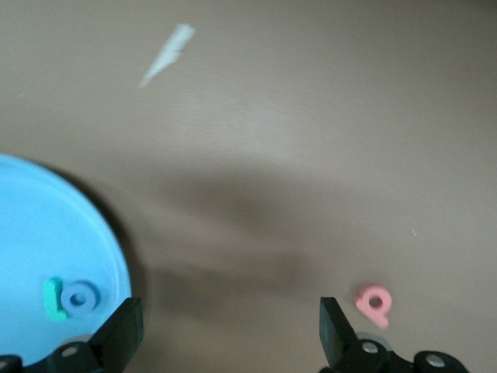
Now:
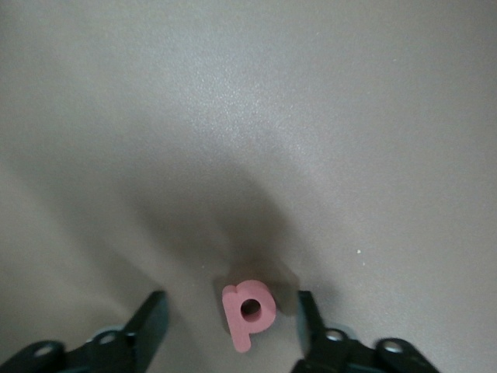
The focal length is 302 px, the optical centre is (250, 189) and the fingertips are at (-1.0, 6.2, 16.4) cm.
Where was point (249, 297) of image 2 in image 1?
[373, 296]
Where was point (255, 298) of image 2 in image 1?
[376, 296]
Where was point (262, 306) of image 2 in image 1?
[383, 300]
